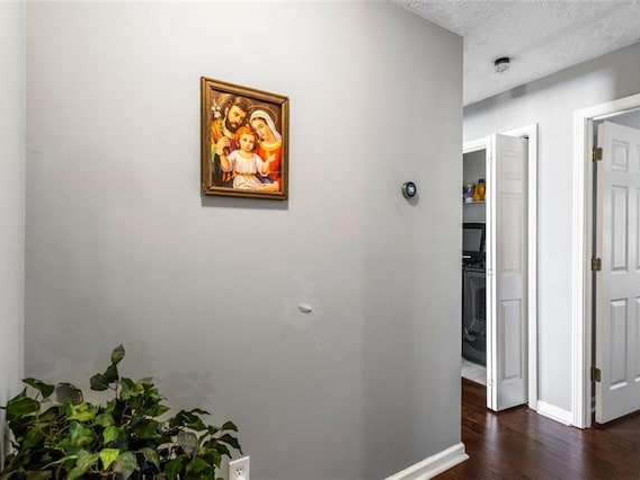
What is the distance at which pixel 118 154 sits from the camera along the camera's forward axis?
1.24 m

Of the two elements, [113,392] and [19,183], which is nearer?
[19,183]

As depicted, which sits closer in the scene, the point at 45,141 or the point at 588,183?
the point at 45,141

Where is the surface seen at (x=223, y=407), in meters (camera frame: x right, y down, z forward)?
(-0.37, 0.64, 1.42)

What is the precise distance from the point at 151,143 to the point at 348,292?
1022 millimetres

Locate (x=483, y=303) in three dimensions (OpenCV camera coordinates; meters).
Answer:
(1.55, 0.60, 3.47)

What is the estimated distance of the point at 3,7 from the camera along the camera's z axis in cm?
90

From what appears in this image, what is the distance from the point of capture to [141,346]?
1285 millimetres

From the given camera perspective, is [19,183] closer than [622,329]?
Yes

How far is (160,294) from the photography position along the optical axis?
1313 mm

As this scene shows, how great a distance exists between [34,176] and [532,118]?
10.3 ft

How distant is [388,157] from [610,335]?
2.14 m

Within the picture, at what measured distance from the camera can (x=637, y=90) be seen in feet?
7.53

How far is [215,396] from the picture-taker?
141cm

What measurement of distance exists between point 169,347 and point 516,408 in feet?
8.86

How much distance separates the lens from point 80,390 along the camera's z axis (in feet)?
3.76

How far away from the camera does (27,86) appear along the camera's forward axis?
111 cm

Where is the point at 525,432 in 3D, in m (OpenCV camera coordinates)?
(1.39, 1.30, 2.48)

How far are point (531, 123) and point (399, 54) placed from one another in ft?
5.19

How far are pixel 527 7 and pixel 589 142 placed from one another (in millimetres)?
1134

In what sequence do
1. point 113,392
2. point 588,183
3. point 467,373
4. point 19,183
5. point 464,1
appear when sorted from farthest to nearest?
point 467,373 > point 588,183 > point 464,1 > point 113,392 > point 19,183

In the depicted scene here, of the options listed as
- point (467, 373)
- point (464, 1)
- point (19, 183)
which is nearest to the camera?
point (19, 183)

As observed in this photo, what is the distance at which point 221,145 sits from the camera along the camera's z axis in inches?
54.7
